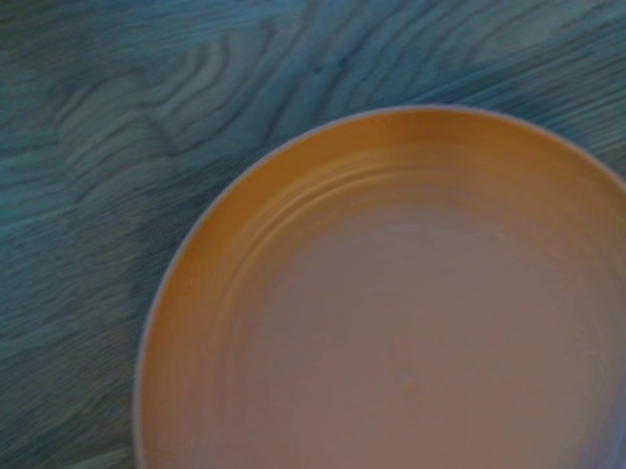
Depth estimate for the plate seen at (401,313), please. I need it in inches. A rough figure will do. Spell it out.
Nine inches.
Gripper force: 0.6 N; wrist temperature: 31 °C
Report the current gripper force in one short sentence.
The gripper force is 0.6 N.
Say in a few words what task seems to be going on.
Possibly approaching a dish on a table
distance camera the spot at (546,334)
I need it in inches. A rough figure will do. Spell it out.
Nine inches.
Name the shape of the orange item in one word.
Round
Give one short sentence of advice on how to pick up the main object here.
Grip it gently by the rim and keep it level as you lift.
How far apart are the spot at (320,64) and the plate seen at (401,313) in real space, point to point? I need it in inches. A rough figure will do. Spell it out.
Four inches.
